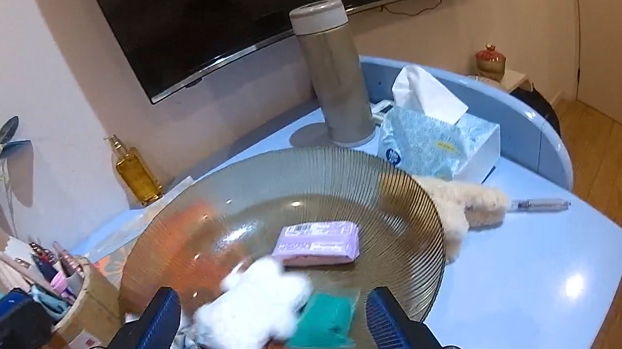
1. Which way should a wrist camera swing, left or right, to re-center its view from the purple packet at (x=317, y=243) to the tissue pack?
a: right b: left
a
2. Someone behind the camera is looking at the tall grey flask. Which way should they turn their head to see the tissue pack, right or left?
a: right b: left
a
3. Which of the tissue pack or the white plush has the larger y coordinate if y increases downward in the image?
a: the tissue pack b: the white plush
b
